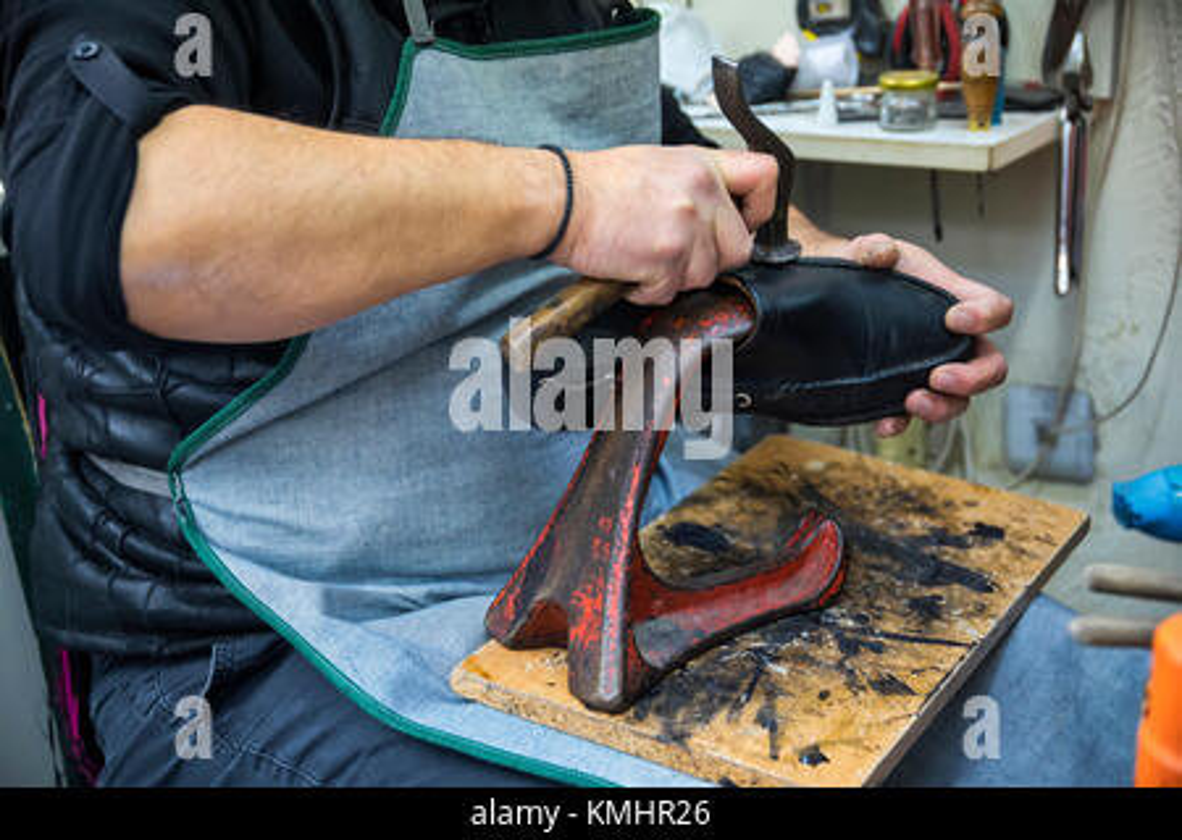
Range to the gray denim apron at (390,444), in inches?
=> Looks like 42.0 in.
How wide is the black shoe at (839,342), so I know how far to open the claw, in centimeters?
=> My estimate is 9.7 cm.
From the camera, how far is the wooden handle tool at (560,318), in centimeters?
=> 95.6 cm from the camera.
